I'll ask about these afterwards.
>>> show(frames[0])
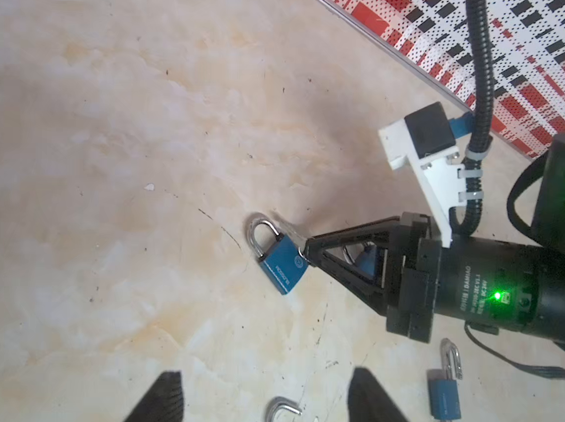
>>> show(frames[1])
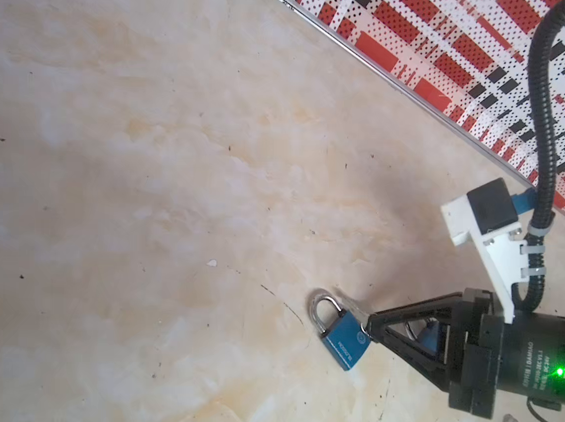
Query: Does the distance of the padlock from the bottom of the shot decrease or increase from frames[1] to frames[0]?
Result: Increase
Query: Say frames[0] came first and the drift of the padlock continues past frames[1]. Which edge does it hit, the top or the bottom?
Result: The bottom
